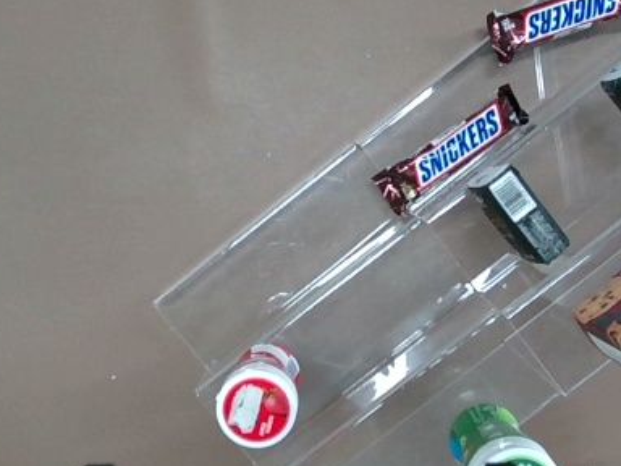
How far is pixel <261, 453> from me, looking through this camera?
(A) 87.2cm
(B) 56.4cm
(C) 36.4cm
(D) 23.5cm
B
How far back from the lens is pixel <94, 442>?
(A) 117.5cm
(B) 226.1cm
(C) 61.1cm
C
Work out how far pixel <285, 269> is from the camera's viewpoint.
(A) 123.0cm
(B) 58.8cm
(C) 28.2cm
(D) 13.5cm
B
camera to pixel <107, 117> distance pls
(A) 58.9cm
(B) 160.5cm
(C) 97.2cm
A
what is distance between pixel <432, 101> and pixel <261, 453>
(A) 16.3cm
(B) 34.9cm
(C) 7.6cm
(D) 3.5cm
B
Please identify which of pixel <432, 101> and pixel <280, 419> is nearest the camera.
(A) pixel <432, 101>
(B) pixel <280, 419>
B
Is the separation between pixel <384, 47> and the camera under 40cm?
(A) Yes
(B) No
B
